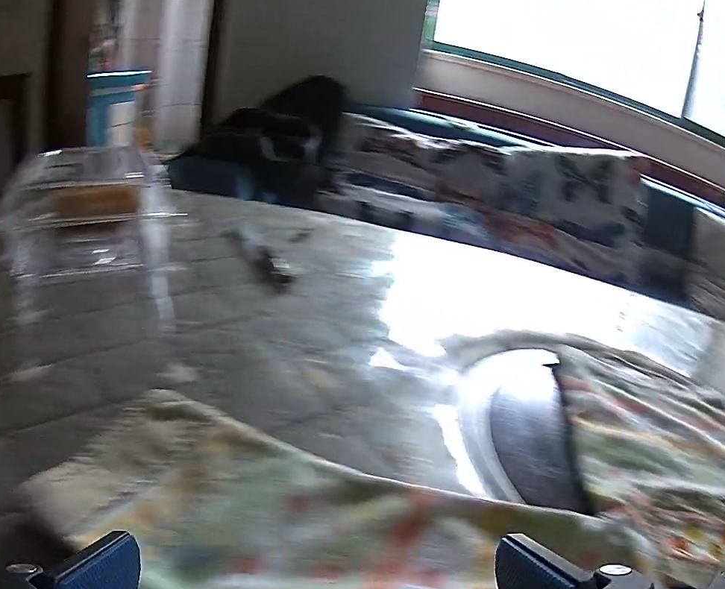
estimated 3D distance, the spot at column 365, row 318 to the outstretched sleeve at column 241, row 536 (centimetres): 21.9
direct distance the spot at column 130, row 77–the spot at column 308, row 413 (centimetres): 343.4
line length the spot at column 242, row 507 to the spot at column 319, row 74 (centimetres): 205.6
camera-to-outstretched sleeve at column 241, row 536 distance (centimetres): 18.9
the spot at column 576, row 159 rearward offset from the spot at column 383, row 552 (centimetres): 163.6
point-to-point distance the spot at column 576, row 159–the spot at column 383, row 552 (centimetres): 189.5
camera-to-spot at column 130, row 77 distance (centimetres): 306.6
depth margin the spot at column 319, row 74 over the spot at column 308, row 413 (centimetres): 174.9
